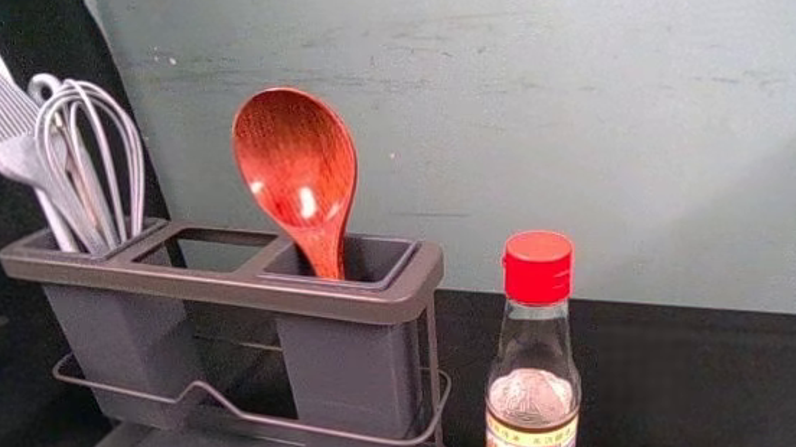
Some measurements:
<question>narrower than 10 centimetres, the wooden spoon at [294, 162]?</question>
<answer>Yes</answer>
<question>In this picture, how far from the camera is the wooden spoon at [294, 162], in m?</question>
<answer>0.282 metres, roughly.</answer>
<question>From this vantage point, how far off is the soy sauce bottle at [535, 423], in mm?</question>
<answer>Maybe 275 millimetres.</answer>
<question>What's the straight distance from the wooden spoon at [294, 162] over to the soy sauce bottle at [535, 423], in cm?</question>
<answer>I get 17.4 centimetres.</answer>
